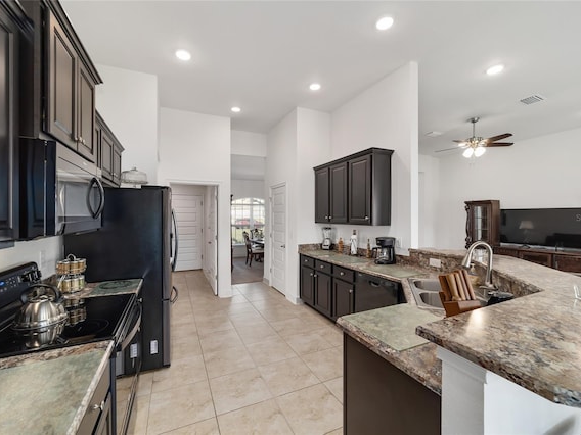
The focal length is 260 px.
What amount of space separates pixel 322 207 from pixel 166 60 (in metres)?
2.94

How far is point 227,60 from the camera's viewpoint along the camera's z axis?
304 centimetres

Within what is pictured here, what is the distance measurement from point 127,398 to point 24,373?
2.71 feet

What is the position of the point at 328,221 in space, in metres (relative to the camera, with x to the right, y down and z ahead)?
(0.61, 0.06, 4.14)

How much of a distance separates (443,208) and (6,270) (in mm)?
8473

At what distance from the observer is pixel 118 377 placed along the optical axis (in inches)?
52.6

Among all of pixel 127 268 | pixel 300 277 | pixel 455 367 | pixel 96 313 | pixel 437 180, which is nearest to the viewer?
pixel 455 367

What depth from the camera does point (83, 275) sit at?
6.71 ft

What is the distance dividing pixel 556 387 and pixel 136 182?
11.6 feet

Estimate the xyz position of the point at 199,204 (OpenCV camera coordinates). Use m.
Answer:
(-2.47, -0.35, 6.91)

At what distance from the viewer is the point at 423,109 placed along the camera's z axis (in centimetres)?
450

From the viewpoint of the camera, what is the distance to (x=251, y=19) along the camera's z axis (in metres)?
2.38

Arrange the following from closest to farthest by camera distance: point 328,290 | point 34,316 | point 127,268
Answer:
point 34,316 → point 127,268 → point 328,290

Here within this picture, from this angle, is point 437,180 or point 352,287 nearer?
point 352,287

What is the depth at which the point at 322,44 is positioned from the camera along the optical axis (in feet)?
8.99

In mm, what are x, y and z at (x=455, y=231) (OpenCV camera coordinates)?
(4480, 374, 7060)

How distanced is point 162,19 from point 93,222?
2.03 metres

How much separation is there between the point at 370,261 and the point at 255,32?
294cm

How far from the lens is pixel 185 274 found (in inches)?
253

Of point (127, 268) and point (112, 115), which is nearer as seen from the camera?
point (127, 268)

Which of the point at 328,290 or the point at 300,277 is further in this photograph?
the point at 300,277

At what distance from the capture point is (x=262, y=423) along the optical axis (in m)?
1.86

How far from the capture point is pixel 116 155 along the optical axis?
290 centimetres
